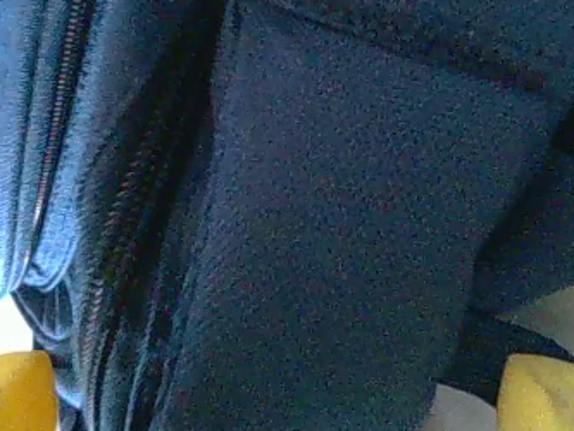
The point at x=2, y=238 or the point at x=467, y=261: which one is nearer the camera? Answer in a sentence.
Looking at the point at x=2, y=238 and the point at x=467, y=261, the camera sits closer to the point at x=467, y=261.

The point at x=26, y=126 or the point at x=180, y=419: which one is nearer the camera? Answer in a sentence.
Looking at the point at x=26, y=126 and the point at x=180, y=419, the camera sits closer to the point at x=180, y=419.

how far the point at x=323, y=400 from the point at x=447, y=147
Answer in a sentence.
The distance of the point at x=323, y=400 from the point at x=447, y=147 is about 1.6 inches.

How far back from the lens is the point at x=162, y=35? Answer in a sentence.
The camera is separated from the point at x=162, y=35 by 4.0 inches.

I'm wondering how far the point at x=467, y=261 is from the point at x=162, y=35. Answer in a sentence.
The point at x=162, y=35 and the point at x=467, y=261 sit about 2.2 inches from each other.

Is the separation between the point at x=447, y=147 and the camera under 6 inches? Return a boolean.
true

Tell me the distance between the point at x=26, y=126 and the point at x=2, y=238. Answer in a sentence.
As the crow flies, the point at x=26, y=126 to the point at x=2, y=238 is 2.0 inches.

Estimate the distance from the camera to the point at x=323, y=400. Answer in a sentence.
From the viewpoint of this photo, the point at x=323, y=400 is 3.9 inches away.

